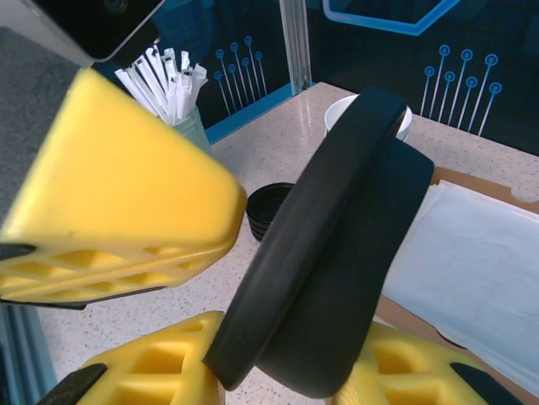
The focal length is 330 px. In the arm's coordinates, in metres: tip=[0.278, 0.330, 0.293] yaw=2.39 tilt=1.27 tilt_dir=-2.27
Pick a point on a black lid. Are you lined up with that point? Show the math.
Black lid: at (337, 245)
Going straight down, the gripper lands at: (275, 328)
Offset right in the image ≈ 0.017 m
Offset up in the image ≈ -0.005 m, ignoring height (the point only appears above the landing spot because of the viewpoint)
Image right, in the arm's axes = (cos(yaw), sin(yaw)) = (cos(2.39), sin(2.39)) = (-0.731, 0.683)
Image up, in the arm's axes = (-sin(yaw), cos(yaw)) = (-0.683, -0.731)
Move = offset right × image right + offset up × image up = 0.017 × (-0.731, 0.683) + (-0.005) × (-0.683, -0.731) = (-0.009, 0.015) m
New position = tip + move = (0.278, 0.330) + (-0.009, 0.015) = (0.269, 0.345) m
Distance to move = √((-0.009)² + 0.015²) = 0.017 m
Lined up (within 0.02 m)? 0.017 < 0.02, so yes
